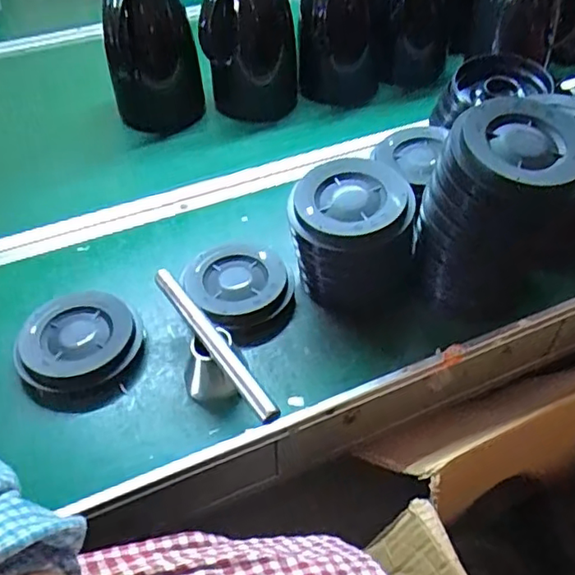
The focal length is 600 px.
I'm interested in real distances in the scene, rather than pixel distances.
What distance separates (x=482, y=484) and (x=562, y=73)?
2.245ft

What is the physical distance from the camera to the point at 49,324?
1.980 feet

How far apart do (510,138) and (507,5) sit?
1.638ft

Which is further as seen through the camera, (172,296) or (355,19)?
(355,19)

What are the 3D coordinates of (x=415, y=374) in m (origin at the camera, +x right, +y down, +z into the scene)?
(0.128, 0.087, 0.595)

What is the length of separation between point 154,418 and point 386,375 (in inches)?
8.85

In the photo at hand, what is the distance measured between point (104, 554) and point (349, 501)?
504 mm

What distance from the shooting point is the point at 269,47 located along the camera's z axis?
37.53 inches

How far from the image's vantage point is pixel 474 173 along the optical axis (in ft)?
1.728

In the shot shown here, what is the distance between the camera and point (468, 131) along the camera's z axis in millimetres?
515

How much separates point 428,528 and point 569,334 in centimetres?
38.1

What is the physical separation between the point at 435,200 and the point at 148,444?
0.357m

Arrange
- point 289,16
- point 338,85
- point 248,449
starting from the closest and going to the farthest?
point 248,449
point 289,16
point 338,85

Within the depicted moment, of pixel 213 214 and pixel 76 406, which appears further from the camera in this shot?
pixel 213 214

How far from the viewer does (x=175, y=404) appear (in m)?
0.568

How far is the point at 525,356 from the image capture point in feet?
2.463

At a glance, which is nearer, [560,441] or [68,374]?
[68,374]

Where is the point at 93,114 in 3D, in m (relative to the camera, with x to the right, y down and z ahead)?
(-0.341, -0.303, 1.071)

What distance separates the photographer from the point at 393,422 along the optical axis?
70.4 centimetres

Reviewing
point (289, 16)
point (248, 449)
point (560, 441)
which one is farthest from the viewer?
point (289, 16)

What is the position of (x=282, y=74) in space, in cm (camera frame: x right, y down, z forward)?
(-0.7, -35.2, 100.2)

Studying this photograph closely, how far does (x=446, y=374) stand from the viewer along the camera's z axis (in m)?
0.624

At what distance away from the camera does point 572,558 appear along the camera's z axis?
2.192 ft
